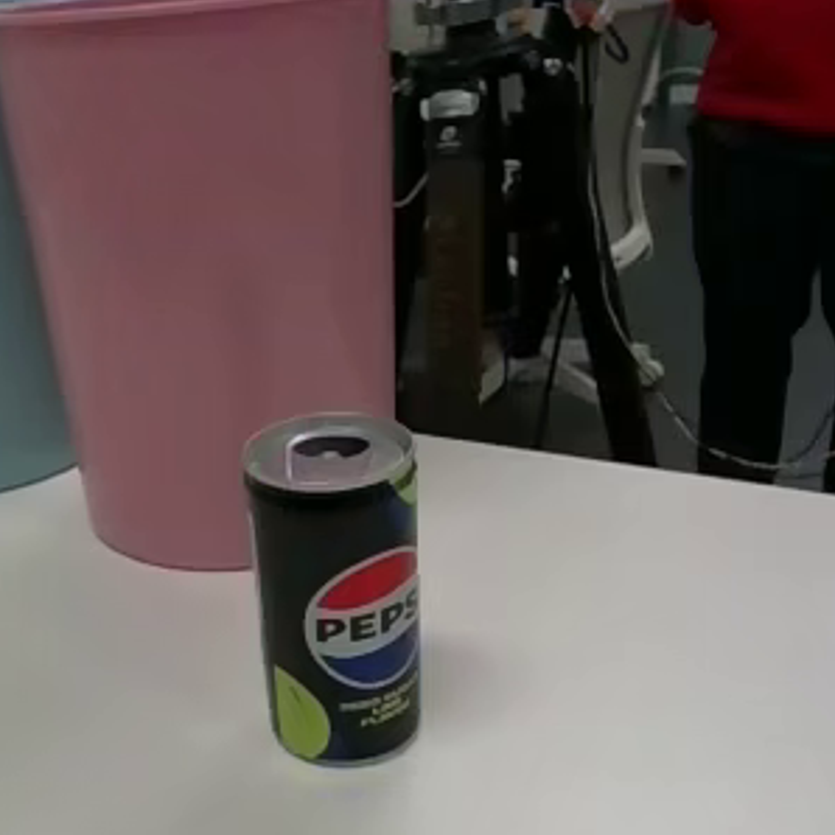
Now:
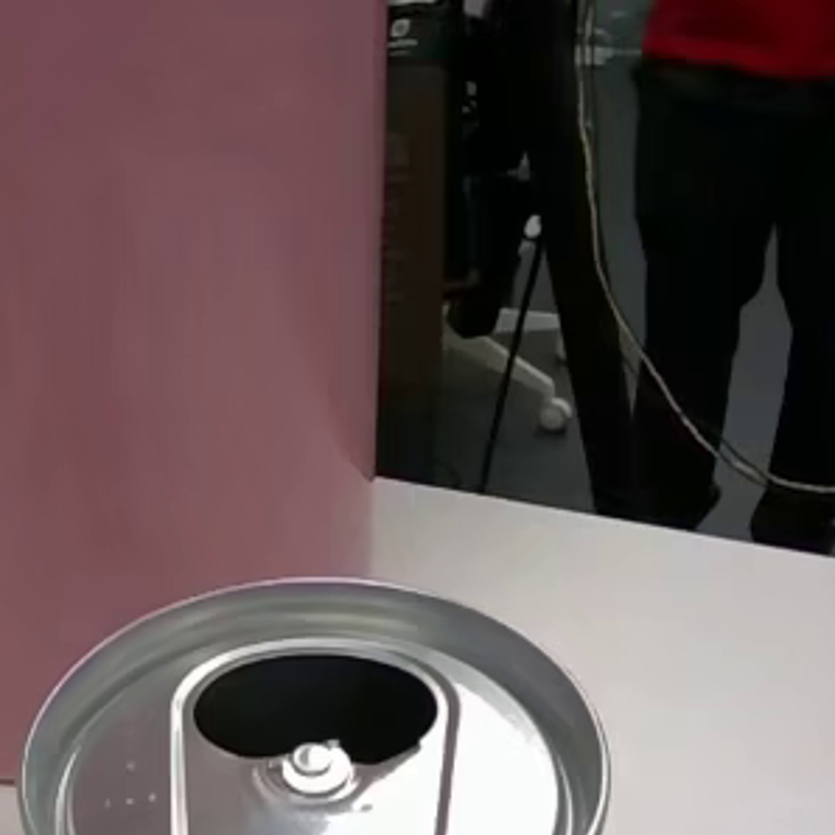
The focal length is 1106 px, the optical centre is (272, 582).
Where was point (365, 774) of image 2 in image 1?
[343, 458]
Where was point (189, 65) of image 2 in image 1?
[295, 226]
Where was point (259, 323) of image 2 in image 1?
[326, 334]
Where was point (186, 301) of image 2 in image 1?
[293, 324]
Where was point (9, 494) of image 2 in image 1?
[211, 413]
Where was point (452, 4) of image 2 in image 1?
[487, 115]
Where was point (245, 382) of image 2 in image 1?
[320, 362]
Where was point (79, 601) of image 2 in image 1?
[241, 467]
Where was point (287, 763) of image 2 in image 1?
[321, 457]
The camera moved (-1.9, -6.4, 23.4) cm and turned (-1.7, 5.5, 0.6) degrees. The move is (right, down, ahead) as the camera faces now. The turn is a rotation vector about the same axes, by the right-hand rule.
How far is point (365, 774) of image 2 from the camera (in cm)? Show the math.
In image 1: (343, 458)
Lens distortion: small
Corrected for the turn = (343, 458) rotated by (1.7, -5.5, -0.6) degrees = (235, 425)
Disparity in y = 425 - 774 = -349 px
Pixels from centre = 425 - 582 = -157 px
Depth = (focal length * move down - pixels from centre * move ahead) / disparity = (1106 * (-6.4) - (-157) * 23.4) / (-349) = (-7078.4 - (-3673.8)) / (-349) = -3404.6 / (-349) = 9.8 cm
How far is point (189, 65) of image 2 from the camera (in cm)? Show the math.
In image 1: (295, 226)
Lens distortion: small
Corrected for the turn = (295, 226) rotated by (1.7, -5.5, -0.6) degrees = (184, 189)
Disparity in y = 189 - 65 = 124 px
Pixels from centre = 189 - 582 = -393 px
Depth = (focal length * move down - pixels from centre * move ahead) / disparity = (1106 * (-6.4) - (-393) * 23.4) / 124 = (-7078.4 - (-9196.2)) / 124 = 2117.8 / 124 = 17.1 cm
